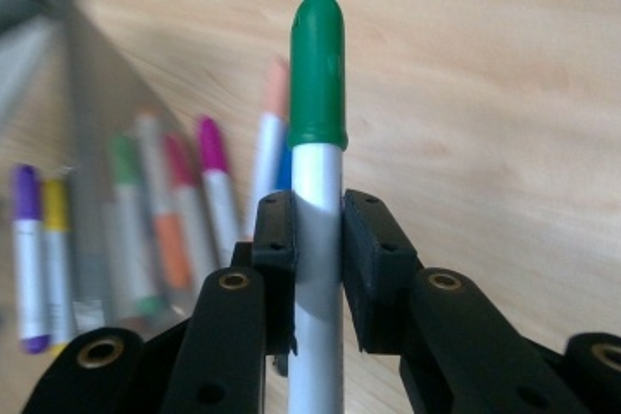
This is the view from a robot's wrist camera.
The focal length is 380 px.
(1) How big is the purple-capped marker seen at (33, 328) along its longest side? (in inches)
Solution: ~5.2 inches.
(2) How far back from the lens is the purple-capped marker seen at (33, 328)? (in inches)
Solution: ~9.2 inches.
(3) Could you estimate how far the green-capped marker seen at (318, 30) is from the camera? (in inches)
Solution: ~4.1 inches.
